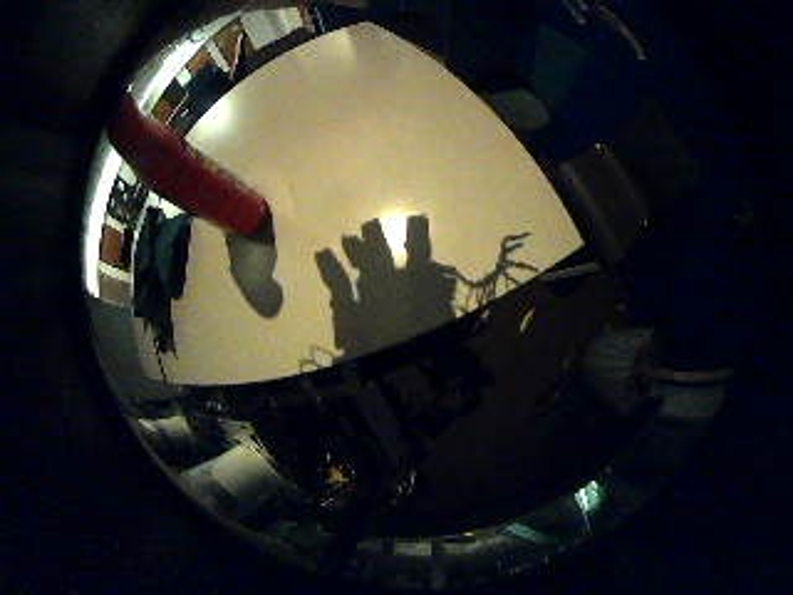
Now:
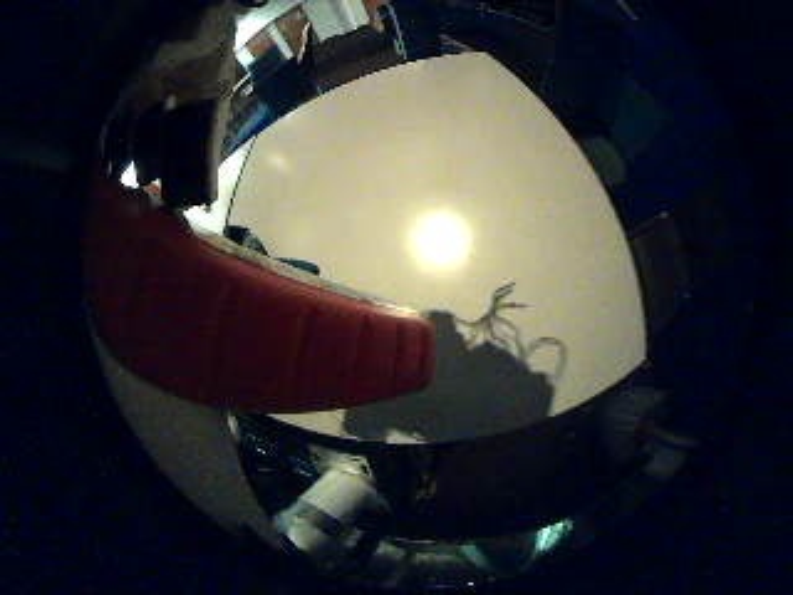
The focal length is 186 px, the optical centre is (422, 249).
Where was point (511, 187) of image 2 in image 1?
[339, 95]
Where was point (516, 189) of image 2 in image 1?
[343, 95]
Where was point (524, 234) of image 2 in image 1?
[340, 122]
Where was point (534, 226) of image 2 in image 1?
[352, 114]
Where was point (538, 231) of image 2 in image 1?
[357, 116]
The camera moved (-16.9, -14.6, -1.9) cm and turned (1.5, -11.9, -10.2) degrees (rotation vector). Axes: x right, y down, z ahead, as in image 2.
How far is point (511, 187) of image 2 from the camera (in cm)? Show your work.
Same point in image 1: (339, 95)
Lens distortion: too large to triangulate
Depth ~ 25.6 cm
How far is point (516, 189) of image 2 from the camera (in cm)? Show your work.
Same point in image 1: (343, 95)
Lens distortion: too large to triangulate
Depth ~ 25.3 cm
